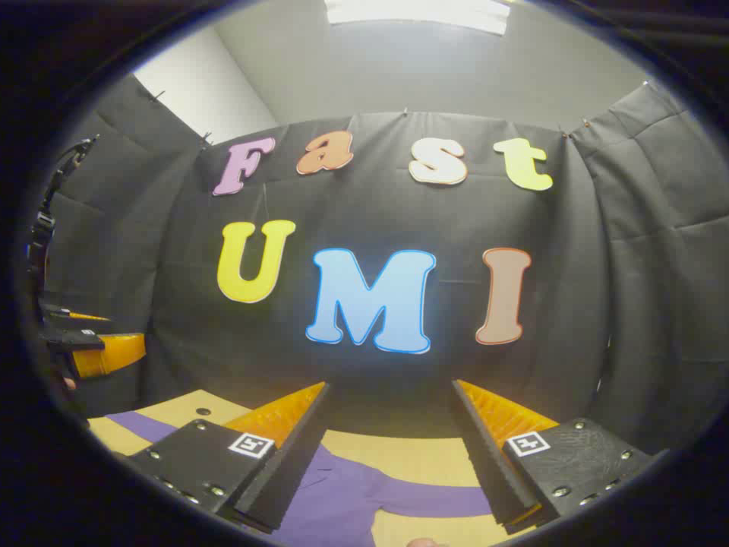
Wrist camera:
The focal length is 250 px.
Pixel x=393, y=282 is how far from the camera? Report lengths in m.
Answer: 0.641
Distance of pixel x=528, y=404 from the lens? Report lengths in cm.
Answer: 52.7
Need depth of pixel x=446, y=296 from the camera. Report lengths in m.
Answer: 0.617
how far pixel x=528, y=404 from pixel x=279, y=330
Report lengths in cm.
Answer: 82.5
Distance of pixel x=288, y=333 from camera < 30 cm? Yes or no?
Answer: No
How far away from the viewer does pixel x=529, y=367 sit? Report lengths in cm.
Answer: 55.3
